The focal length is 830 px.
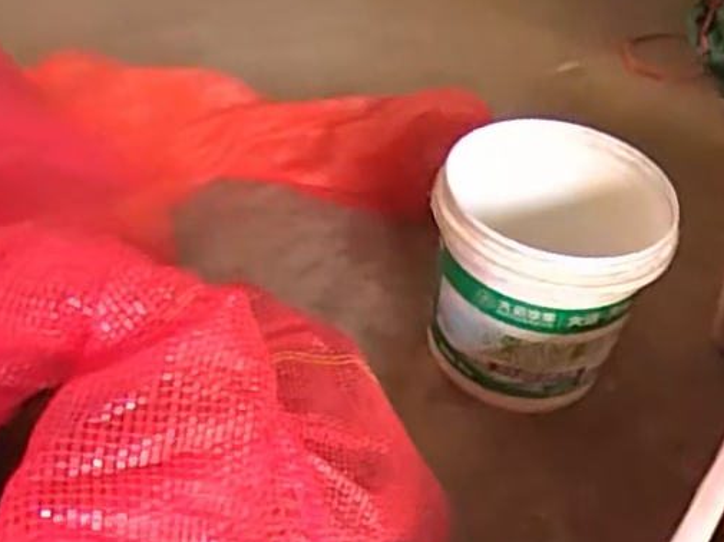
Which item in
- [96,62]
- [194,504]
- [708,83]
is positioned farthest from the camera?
[708,83]

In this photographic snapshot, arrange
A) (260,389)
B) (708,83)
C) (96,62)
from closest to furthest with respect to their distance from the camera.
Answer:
(260,389), (96,62), (708,83)

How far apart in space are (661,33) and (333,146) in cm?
96.1

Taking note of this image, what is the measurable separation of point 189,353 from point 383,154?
87.6cm

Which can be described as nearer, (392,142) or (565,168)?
(565,168)

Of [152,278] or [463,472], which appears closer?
[152,278]

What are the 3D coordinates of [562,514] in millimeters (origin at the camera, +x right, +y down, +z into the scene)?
(216, 261, 889)

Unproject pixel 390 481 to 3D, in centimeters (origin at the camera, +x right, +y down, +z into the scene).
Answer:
(1.9, 13.7, 54.0)

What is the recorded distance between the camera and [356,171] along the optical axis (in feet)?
4.194

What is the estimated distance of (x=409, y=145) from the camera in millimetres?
1215

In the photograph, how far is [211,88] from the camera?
1.204 metres

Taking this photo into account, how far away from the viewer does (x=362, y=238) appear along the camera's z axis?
1.234 m

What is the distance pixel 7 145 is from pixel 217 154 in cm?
53.4

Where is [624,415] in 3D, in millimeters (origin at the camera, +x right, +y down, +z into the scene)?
(326, 179, 1024)

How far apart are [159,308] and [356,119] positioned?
2.875ft

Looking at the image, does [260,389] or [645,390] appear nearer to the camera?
[260,389]

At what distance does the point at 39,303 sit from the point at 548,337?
0.608 meters

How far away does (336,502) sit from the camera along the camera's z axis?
47.9cm

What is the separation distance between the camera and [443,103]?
1.163 m

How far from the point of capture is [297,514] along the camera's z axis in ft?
1.345

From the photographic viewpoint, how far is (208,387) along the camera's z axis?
0.402m

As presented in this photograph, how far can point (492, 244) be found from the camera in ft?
2.774

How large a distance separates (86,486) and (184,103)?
0.942 meters
